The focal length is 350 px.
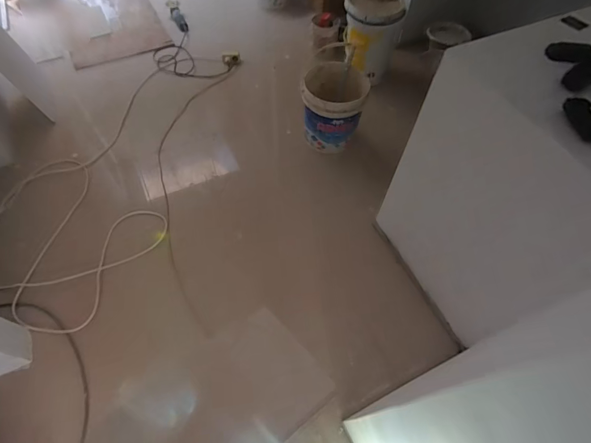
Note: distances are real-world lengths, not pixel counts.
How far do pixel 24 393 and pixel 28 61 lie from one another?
1.69 metres

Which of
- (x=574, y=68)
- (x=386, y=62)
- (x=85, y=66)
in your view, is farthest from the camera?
(x=85, y=66)

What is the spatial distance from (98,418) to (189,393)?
0.955 feet

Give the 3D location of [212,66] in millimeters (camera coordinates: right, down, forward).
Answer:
(-494, -920, 2055)

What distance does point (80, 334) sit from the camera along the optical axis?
4.089 ft

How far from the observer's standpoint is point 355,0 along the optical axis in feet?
5.63

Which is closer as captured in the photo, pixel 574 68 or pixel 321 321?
pixel 574 68

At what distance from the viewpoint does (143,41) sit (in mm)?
2431

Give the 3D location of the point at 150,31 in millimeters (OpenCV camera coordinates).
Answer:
(-1018, -1339, 2443)

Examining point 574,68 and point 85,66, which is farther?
point 85,66

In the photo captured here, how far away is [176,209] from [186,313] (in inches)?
17.39

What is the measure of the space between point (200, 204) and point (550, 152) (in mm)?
1223

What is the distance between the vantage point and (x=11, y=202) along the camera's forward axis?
145.4 cm

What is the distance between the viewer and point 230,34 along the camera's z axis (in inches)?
102.47

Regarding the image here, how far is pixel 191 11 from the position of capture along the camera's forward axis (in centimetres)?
229.7

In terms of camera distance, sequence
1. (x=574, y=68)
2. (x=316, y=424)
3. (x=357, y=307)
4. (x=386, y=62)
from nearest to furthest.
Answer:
(x=574, y=68), (x=316, y=424), (x=357, y=307), (x=386, y=62)

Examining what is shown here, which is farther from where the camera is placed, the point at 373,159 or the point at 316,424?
the point at 373,159

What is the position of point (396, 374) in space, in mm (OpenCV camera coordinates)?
(377, 570, 1293)

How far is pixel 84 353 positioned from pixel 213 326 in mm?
448

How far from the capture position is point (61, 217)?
1469 millimetres

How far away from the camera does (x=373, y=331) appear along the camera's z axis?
136.1 cm

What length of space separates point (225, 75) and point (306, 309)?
1.48 m

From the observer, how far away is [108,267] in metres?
1.34
